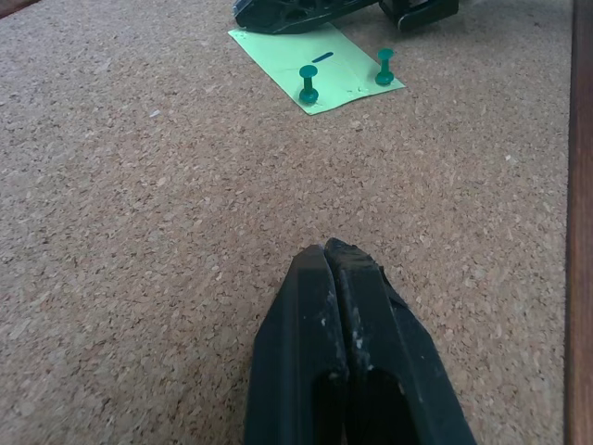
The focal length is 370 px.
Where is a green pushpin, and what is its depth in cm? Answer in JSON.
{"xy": [309, 95], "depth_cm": 14.5}
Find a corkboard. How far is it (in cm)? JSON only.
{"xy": [153, 231], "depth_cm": 10.9}
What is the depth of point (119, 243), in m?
0.11
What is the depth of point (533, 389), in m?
0.09
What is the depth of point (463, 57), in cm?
17.6
